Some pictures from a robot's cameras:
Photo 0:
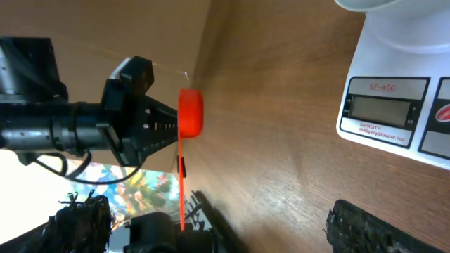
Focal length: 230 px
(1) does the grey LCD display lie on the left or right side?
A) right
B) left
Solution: A
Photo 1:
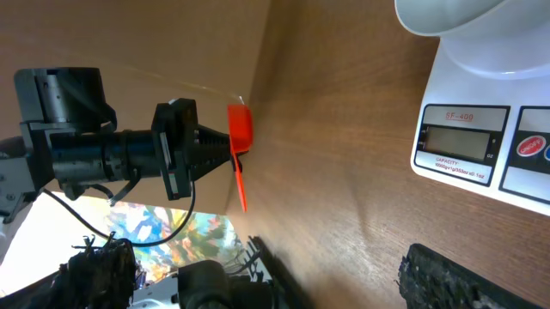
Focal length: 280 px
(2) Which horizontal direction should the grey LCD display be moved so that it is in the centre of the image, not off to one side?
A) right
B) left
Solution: B
